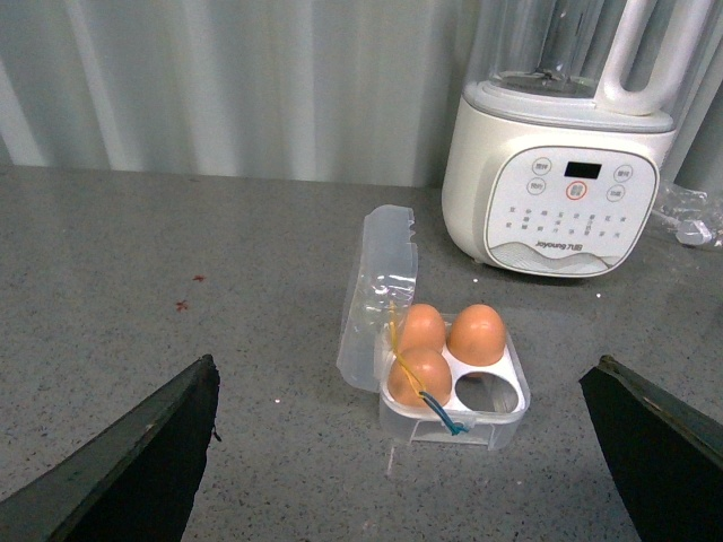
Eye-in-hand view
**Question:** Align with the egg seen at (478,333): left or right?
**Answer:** right

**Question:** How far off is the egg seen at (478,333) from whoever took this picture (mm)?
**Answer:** 316 millimetres

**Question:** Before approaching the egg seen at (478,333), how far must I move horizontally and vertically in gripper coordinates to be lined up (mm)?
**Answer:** right by 74 millimetres; down by 123 millimetres

